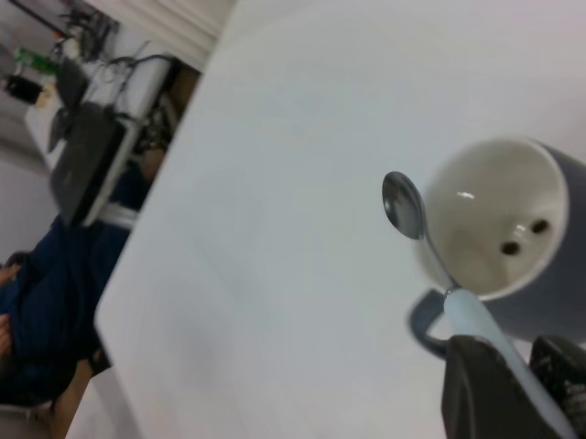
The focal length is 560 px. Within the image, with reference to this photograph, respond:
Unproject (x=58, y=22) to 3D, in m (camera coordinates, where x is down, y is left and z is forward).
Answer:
(-0.568, 0.644, 1.574)

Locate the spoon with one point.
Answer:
(403,207)

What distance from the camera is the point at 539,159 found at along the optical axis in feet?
0.767

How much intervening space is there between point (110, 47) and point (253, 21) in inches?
38.20

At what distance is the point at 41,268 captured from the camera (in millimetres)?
2023

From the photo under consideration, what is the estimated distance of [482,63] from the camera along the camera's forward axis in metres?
0.384

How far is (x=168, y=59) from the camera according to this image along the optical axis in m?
1.152

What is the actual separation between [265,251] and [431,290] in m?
0.268

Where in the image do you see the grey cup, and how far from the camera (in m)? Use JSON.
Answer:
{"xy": [550, 302], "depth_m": 0.233}

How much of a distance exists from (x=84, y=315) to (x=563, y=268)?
1.813 meters

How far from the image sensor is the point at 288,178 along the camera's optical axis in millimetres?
530

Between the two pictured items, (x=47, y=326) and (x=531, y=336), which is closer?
(x=531, y=336)

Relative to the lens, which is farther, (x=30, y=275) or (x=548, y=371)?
(x=30, y=275)

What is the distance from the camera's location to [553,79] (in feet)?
1.108

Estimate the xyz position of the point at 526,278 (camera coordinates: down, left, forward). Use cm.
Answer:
(2.1, -9.5, 22.3)

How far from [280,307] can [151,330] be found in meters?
0.244

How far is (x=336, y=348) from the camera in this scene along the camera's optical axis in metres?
0.417

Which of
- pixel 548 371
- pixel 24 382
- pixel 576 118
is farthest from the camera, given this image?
pixel 24 382

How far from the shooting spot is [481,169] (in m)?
0.260
